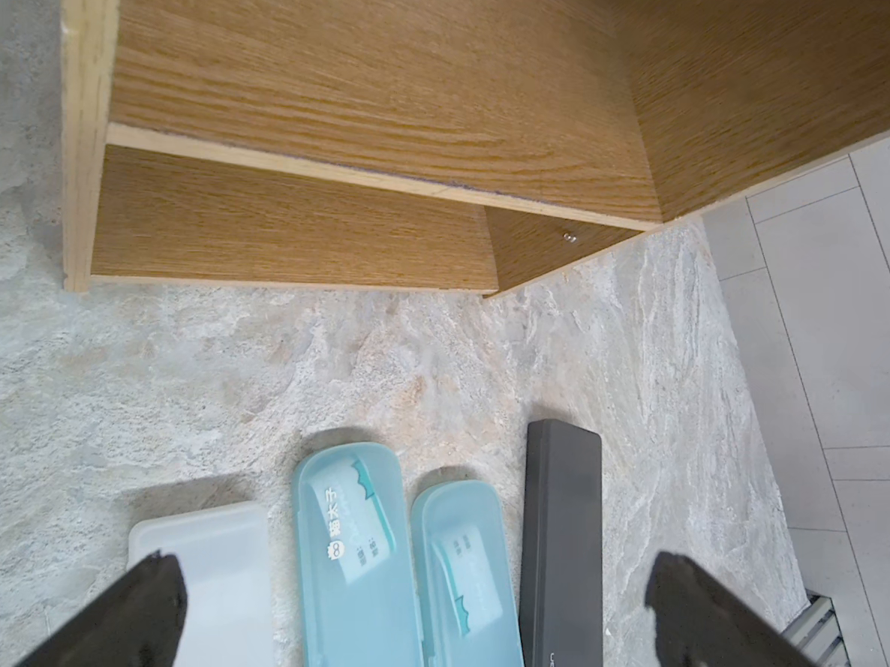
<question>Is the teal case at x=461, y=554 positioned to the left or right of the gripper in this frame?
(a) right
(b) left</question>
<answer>a</answer>
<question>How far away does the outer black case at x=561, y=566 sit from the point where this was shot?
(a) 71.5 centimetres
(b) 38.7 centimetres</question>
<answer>b</answer>
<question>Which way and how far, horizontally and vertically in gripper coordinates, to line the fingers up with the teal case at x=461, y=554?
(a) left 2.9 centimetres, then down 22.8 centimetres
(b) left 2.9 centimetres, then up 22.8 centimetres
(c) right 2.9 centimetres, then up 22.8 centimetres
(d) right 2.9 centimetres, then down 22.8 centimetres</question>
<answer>d</answer>
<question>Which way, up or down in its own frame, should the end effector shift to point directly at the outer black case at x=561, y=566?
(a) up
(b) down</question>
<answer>b</answer>
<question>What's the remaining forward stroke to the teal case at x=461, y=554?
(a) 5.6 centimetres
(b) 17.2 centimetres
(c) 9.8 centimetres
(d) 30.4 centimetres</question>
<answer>b</answer>
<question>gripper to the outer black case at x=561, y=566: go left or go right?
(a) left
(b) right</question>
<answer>b</answer>
